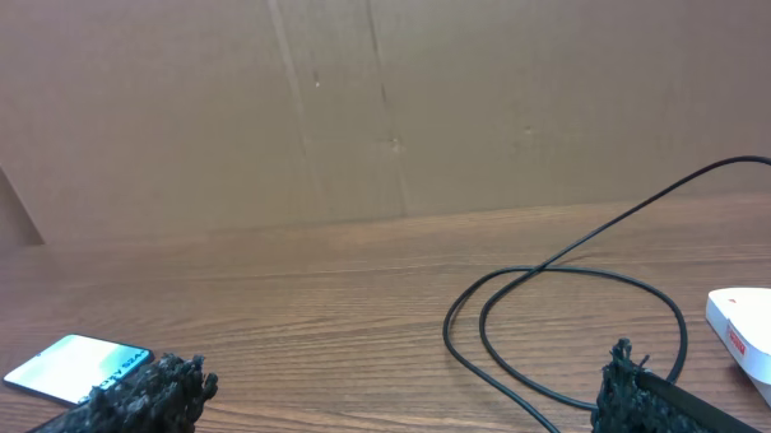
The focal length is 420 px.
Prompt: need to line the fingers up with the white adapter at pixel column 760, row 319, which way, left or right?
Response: right

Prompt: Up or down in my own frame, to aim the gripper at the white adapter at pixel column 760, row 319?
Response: down

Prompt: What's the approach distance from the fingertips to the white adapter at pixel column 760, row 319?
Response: 0.156 m

